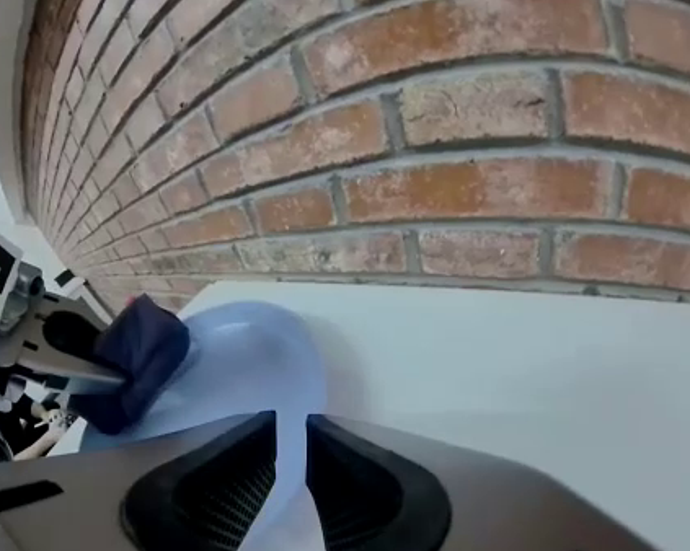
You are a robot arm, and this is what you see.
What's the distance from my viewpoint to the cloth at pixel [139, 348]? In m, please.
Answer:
approx. 0.156 m
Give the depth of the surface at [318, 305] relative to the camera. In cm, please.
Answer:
approx. 28.4 cm
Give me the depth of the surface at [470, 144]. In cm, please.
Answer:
approx. 17.6 cm
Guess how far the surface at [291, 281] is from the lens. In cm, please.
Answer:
approx. 33.2 cm
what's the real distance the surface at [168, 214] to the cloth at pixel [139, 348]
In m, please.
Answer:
approx. 0.282 m
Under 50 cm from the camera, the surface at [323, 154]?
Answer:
yes
